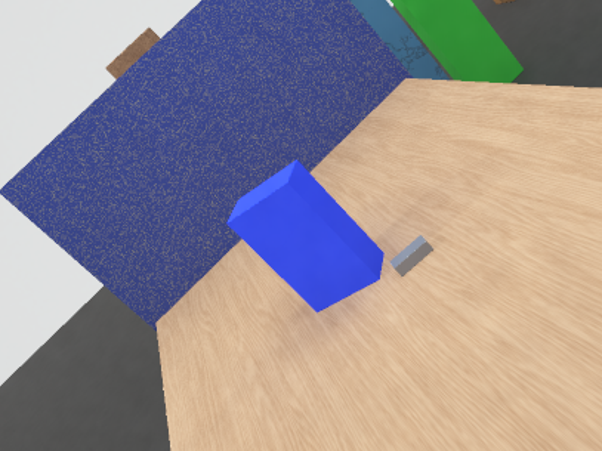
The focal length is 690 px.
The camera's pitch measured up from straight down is 71°.
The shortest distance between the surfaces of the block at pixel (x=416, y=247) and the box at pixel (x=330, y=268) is 2.7 cm.
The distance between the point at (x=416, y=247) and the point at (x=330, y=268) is 11.1 cm.
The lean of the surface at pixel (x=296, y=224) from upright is 0°.
